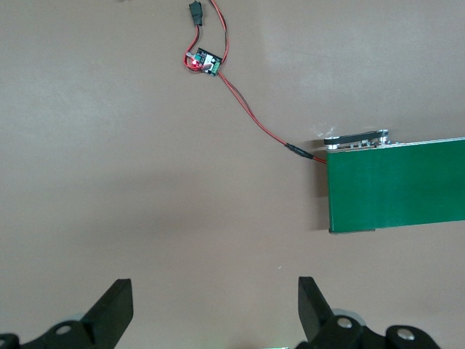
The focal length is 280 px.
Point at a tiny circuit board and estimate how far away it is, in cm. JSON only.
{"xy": [207, 59], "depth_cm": 52.2}
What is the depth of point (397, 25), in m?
0.51
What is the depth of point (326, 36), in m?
0.51
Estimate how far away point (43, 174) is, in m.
0.59
